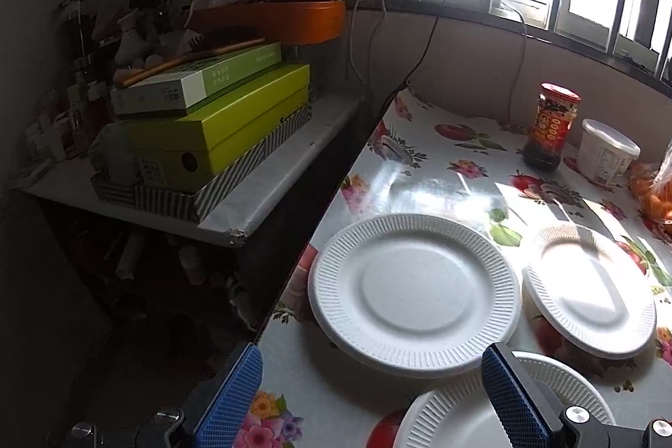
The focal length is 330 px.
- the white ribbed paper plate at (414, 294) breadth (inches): 6.8
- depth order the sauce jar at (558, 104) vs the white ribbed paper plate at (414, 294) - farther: sauce jar
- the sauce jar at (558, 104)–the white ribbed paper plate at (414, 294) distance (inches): 14.7
